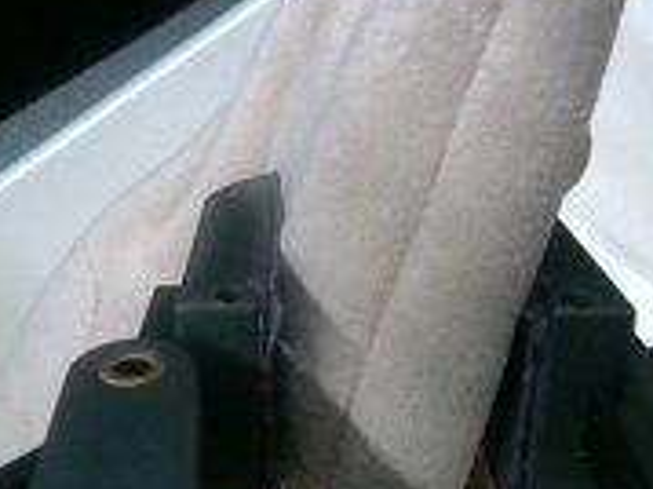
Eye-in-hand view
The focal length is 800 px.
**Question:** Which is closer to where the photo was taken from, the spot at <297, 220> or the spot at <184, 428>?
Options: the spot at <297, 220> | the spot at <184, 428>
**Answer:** the spot at <184, 428>

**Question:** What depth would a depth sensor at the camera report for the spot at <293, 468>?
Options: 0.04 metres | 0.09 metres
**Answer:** 0.09 metres

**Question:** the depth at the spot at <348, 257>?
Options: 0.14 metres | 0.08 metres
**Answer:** 0.08 metres

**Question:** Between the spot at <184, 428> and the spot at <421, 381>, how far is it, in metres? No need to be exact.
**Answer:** 0.03 metres

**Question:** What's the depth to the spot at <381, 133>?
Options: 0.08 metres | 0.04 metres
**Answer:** 0.08 metres

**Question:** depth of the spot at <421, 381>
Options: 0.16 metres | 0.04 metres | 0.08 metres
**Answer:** 0.08 metres

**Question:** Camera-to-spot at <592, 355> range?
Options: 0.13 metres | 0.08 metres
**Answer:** 0.08 metres

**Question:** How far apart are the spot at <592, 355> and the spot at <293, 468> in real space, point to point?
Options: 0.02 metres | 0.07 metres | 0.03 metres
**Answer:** 0.03 metres

